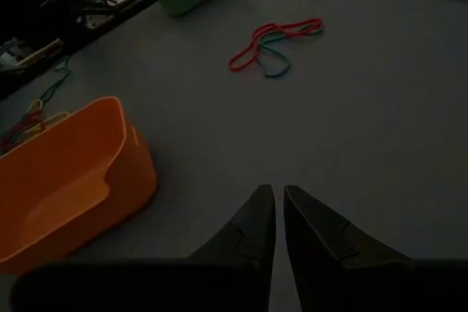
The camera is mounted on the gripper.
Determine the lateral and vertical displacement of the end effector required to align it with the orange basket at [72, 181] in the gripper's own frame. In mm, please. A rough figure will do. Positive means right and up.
[-191, -83]

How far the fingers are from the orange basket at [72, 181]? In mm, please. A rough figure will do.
271

